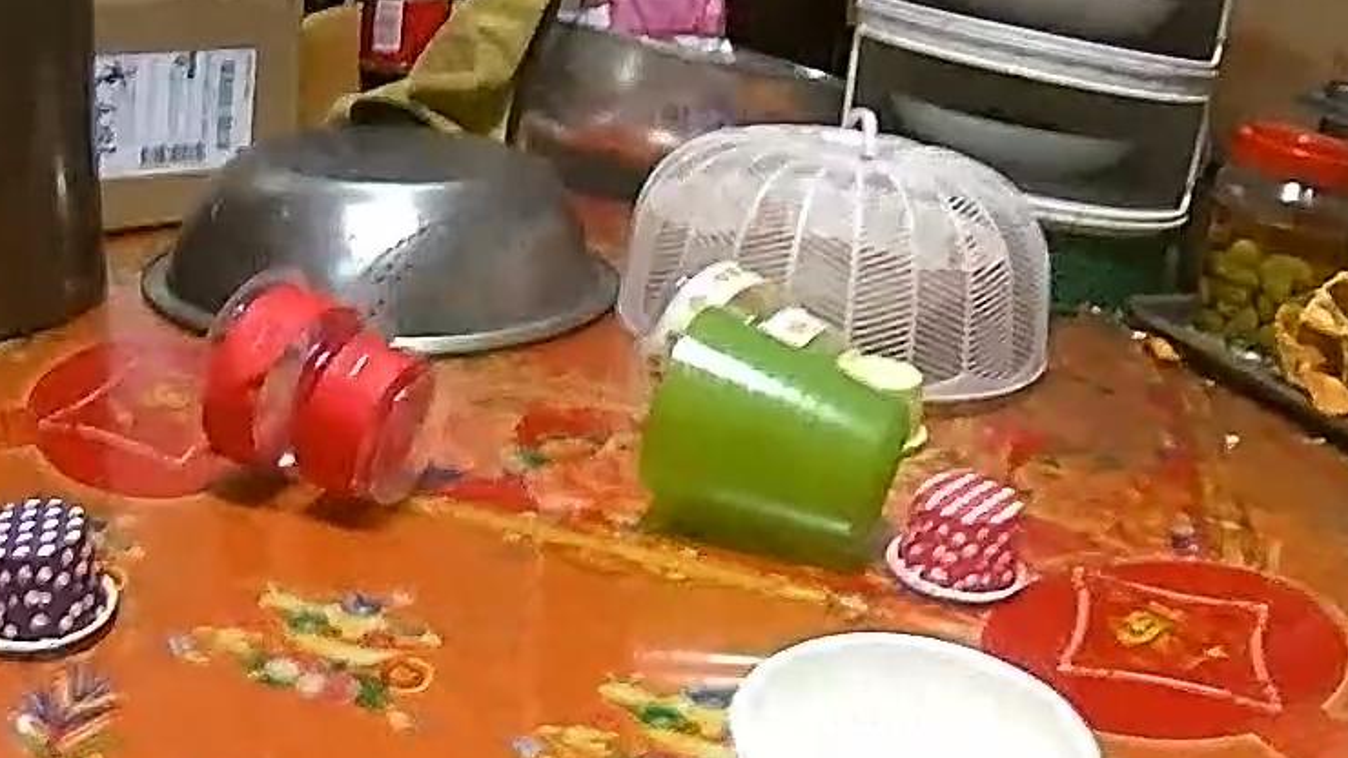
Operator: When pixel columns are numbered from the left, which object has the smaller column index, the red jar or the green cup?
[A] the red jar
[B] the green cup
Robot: [A] the red jar
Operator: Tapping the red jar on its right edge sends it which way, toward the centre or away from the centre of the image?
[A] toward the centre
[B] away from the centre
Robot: [B] away from the centre
